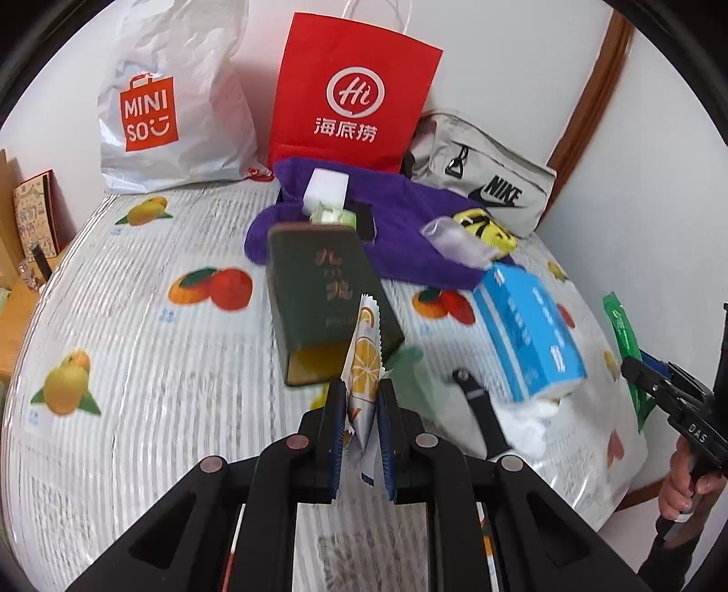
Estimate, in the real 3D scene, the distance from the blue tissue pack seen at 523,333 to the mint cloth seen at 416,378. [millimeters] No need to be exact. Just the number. 141
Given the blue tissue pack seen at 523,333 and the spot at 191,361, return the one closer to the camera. spot at 191,361
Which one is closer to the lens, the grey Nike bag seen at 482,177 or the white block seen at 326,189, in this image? white block
